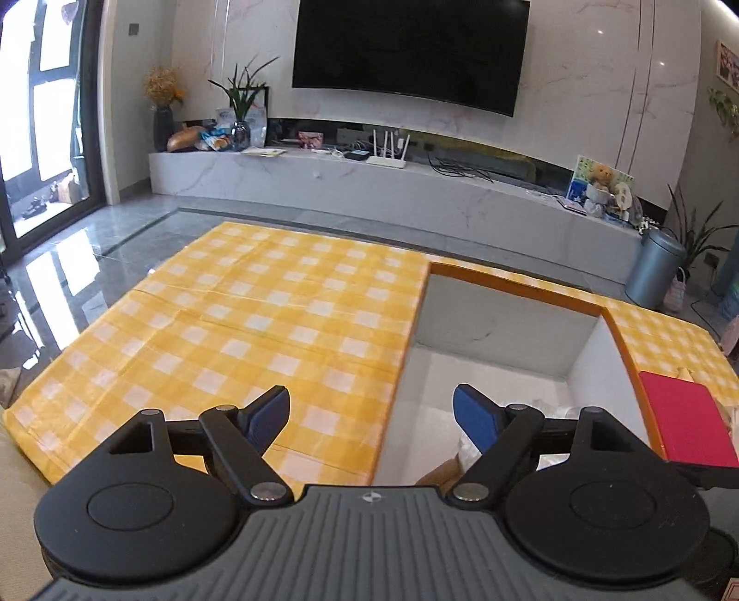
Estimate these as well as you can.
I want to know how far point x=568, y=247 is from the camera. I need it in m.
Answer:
Approx. 1.575 meters.
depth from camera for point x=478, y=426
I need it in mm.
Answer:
Approx. 112 millimeters.
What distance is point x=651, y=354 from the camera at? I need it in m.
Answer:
Approx. 0.445 meters.
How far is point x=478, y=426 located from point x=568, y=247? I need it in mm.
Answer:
Approx. 1799 millimeters.
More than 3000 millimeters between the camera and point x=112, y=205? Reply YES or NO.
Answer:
NO.
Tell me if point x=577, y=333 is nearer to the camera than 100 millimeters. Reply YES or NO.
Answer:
NO.
